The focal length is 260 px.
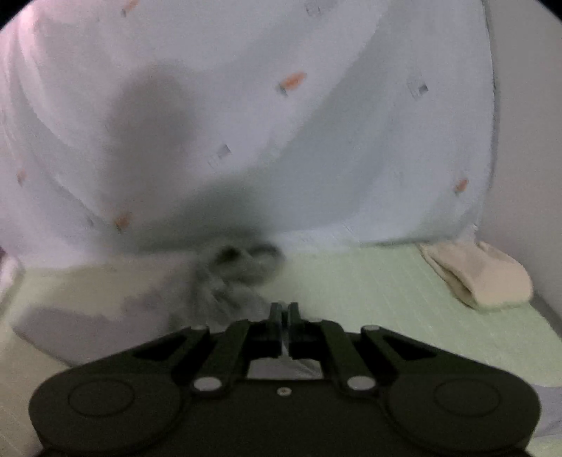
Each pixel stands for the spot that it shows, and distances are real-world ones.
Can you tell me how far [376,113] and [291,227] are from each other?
1.031ft

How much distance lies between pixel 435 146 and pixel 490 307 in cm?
37.3

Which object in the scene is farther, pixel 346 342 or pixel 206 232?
pixel 206 232

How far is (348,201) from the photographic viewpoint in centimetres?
57.2

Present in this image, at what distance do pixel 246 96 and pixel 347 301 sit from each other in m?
0.42

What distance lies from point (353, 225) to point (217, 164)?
33.6 cm

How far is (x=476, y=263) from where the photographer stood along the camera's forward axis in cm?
44.2

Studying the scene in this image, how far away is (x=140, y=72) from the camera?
369mm

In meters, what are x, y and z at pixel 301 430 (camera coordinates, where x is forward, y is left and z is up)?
(0.043, -0.003, -0.036)

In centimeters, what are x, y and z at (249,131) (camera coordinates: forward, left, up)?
(46.8, 6.9, 22.5)

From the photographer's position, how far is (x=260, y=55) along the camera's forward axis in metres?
0.38

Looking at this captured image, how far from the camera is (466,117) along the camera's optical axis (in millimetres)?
468

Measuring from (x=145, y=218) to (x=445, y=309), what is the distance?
641mm

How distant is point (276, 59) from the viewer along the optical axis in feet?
1.28

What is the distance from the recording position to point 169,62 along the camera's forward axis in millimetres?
370

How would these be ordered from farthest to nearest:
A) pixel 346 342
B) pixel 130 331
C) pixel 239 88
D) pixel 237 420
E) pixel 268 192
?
pixel 268 192
pixel 239 88
pixel 130 331
pixel 346 342
pixel 237 420

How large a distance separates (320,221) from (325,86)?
297 millimetres

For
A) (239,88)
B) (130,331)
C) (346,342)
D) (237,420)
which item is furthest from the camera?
(239,88)

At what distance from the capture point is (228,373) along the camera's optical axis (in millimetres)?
61

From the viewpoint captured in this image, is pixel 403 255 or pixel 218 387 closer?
pixel 218 387

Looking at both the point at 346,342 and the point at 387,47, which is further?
the point at 387,47

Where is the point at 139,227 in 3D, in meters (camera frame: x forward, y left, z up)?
(0.539, 0.335, 0.047)

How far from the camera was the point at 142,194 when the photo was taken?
504 mm
